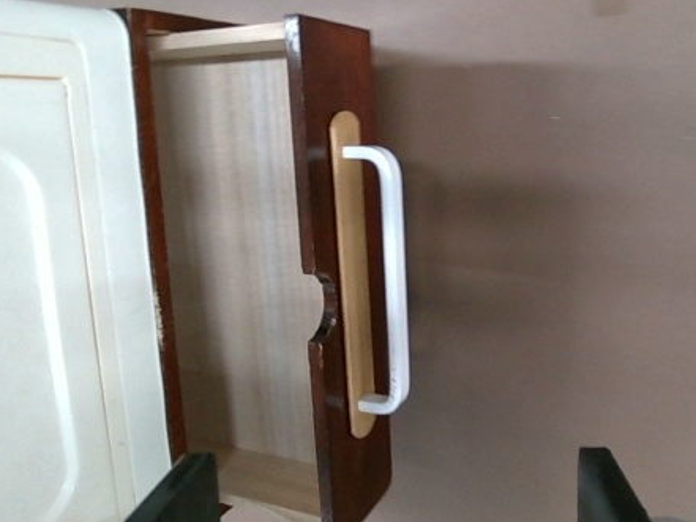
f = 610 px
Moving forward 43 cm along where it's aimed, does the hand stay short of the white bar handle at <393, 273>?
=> No
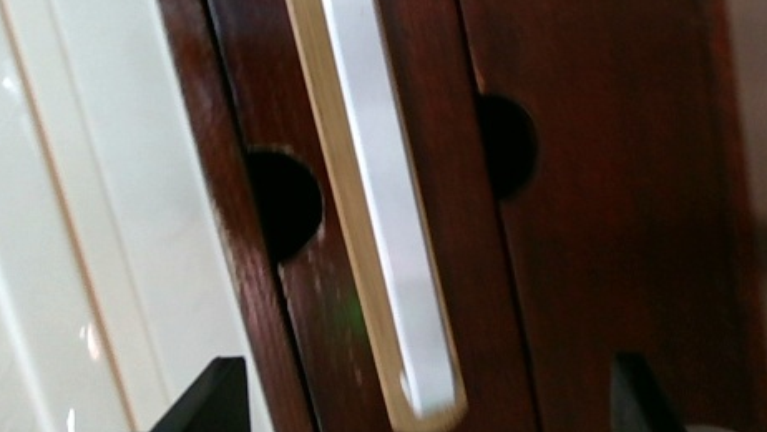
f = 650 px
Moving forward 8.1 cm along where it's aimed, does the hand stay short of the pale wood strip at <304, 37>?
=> No
